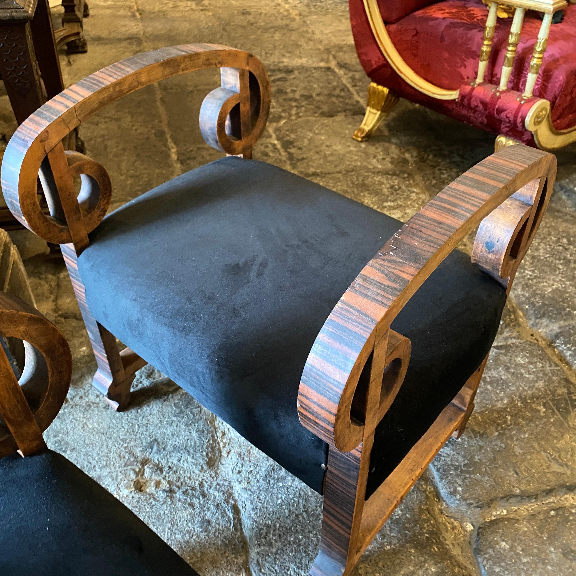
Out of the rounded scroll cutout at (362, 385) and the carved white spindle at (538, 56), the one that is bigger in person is the carved white spindle.
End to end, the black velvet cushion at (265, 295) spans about 56.1 cm.
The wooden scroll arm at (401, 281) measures 5.6 cm across.
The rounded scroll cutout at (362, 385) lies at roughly 94.3 cm from the camera.
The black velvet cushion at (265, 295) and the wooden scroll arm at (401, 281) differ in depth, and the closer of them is the wooden scroll arm.
